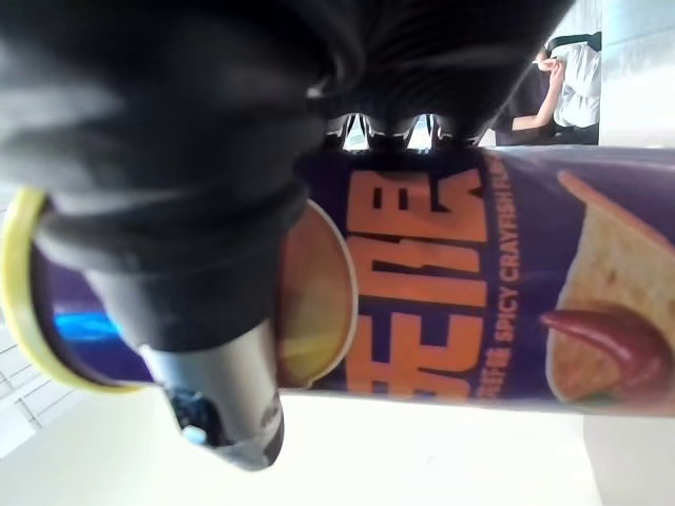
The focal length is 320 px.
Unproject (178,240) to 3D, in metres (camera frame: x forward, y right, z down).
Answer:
(0.050, -0.024, -0.004)

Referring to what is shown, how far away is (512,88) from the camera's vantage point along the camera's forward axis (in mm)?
74

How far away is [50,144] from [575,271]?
0.342ft

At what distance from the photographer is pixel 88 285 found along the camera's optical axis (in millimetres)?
82

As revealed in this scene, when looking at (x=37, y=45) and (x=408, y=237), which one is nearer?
(x=37, y=45)

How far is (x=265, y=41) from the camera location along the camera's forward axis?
0.04 m

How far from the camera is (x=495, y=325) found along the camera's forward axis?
3.09 inches

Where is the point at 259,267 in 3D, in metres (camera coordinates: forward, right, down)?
(0.061, -0.013, 0.001)

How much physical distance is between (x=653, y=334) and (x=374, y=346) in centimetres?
6.7

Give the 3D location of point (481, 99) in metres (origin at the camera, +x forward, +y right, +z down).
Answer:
(0.076, 0.036, -0.039)

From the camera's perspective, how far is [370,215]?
0.272ft

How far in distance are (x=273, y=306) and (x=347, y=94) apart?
0.170ft

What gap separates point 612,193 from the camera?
0.08 meters

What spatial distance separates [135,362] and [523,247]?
0.11 meters

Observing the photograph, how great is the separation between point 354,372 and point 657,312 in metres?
0.07

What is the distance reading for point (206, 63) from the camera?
39 millimetres

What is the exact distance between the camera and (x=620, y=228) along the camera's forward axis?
0.08 meters

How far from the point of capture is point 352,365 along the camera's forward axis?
0.09 metres

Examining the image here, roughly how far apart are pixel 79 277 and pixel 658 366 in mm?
147

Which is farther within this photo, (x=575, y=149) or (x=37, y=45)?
(x=575, y=149)
